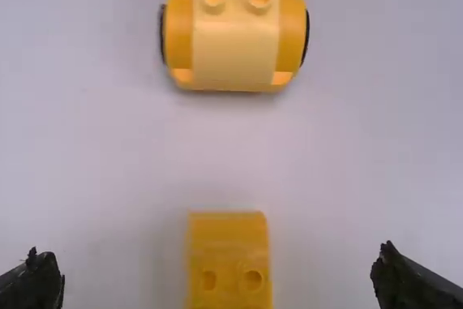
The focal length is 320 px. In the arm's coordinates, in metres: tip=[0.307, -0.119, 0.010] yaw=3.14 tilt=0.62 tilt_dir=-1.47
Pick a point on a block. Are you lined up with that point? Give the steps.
Block: pixel (230, 281)
Where the gripper would land if lowered straight down: (216, 258)
Error right in the picture: about 0.005 m
Error up in the picture: about -0.008 m
Picture right, in the arm's axes = (cos(yaw), sin(yaw)) = (cos(3.14), sin(3.14)) = (-1.000, 0.002)
Picture up, in the arm's axes = (-sin(yaw), cos(yaw)) = (-0.002, -1.000)
Move = error right * picture right + error up * picture up = 0.005 * (-1.000, 0.002) + (-0.008) * (-0.002, -1.000) = (-0.005, 0.008) m
Goal = tip + move = (0.307, -0.119) + (-0.005, 0.008) = (0.302, -0.111) m
Length of the move = sqrt((-0.005)^2 + 0.008^2) = 0.009 m
Lined up (within 0.02 m)? 0.009 < 0.02, so yes
